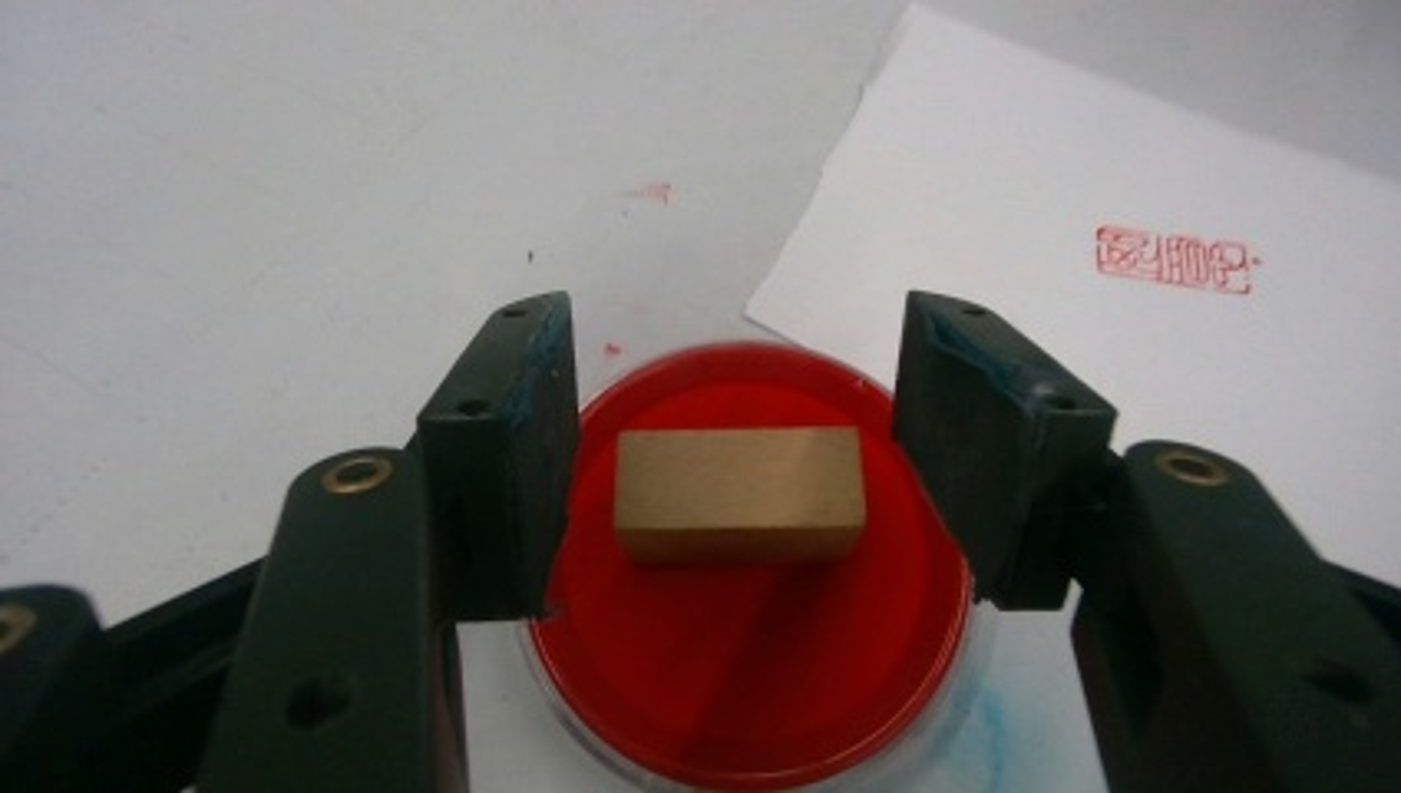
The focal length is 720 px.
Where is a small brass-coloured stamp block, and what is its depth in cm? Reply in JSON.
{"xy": [741, 493], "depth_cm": 9.5}
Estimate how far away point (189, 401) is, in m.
0.154
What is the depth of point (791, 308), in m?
0.158
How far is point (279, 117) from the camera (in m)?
0.188
